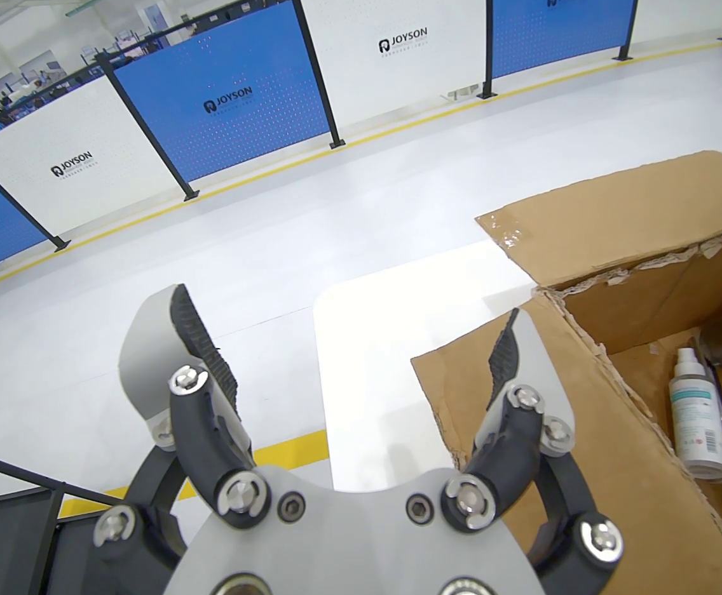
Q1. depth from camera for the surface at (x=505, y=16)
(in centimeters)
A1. 233.8

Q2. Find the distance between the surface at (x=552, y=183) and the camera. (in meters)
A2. 1.689

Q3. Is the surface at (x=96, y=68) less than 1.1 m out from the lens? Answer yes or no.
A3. No

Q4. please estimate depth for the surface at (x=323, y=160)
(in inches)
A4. 99.0

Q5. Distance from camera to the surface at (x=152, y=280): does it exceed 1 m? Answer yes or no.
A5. Yes

